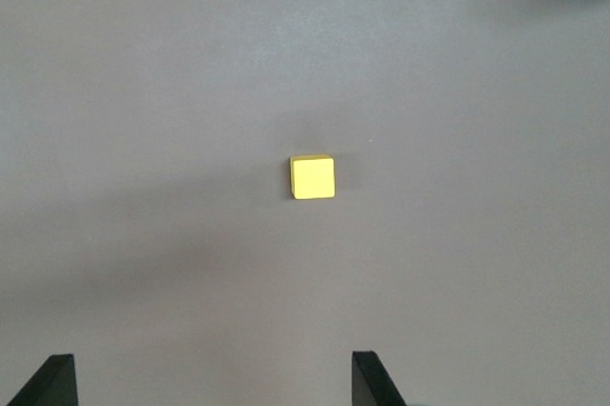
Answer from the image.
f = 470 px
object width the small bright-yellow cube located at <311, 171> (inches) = 2.1
